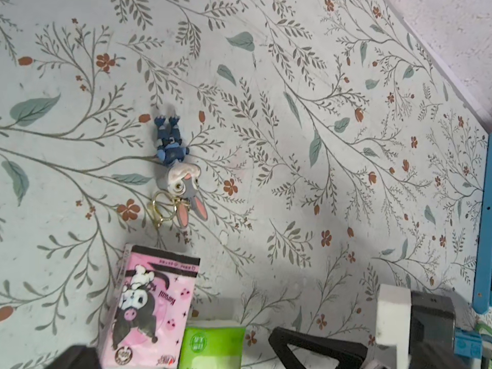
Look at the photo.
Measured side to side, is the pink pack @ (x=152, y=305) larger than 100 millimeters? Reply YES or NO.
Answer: NO
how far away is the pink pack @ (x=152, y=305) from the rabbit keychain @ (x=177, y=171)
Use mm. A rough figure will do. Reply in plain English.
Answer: Going straight from the rabbit keychain @ (x=177, y=171) to the pink pack @ (x=152, y=305) covers 90 millimeters.
